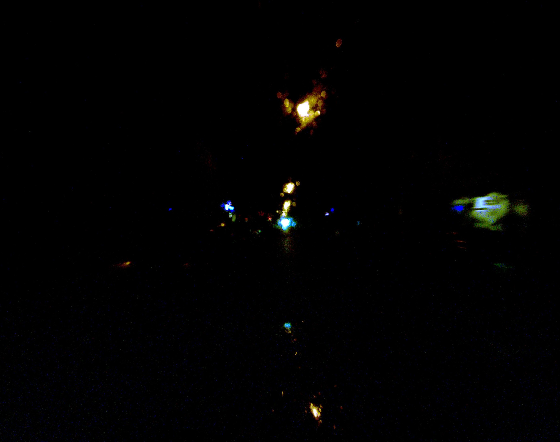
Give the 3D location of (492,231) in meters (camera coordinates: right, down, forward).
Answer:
(9.43, 0.35, 8.77)

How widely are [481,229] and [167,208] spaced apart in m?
15.2

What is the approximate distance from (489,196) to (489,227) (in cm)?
143

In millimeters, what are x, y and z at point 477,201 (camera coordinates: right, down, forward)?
(10844, -1208, 10859)

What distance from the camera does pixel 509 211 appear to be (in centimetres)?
812

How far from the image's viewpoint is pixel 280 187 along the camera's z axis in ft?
143

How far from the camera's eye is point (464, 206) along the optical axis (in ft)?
33.4

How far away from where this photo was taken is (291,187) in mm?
39628

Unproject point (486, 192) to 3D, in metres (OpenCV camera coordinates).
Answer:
(9.32, -1.37, 8.90)

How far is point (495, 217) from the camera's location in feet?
28.5

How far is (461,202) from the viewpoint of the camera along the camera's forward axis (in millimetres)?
10870

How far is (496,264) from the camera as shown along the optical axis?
4.31m

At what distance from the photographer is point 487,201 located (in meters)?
10.8

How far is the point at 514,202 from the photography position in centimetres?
839
